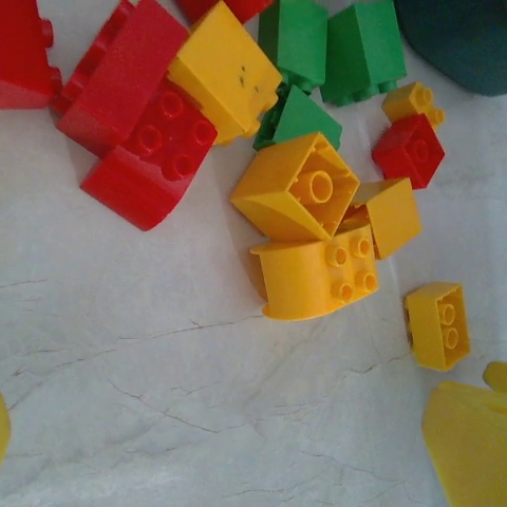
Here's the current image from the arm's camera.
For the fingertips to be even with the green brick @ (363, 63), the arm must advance 0.152 m.
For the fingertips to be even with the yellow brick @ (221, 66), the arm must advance 0.101 m.
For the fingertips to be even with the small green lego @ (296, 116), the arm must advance 0.137 m.
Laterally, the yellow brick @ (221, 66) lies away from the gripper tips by 0.003 m to the right.
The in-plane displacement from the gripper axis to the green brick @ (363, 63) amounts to 0.074 m to the right and 0.068 m up.
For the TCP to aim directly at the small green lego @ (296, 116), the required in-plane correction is 0.040 m to the right and 0.045 m up.
